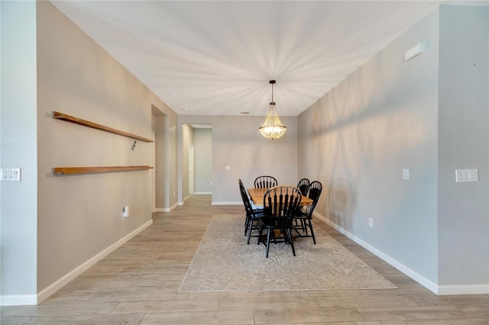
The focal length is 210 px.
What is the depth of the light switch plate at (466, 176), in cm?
187.9
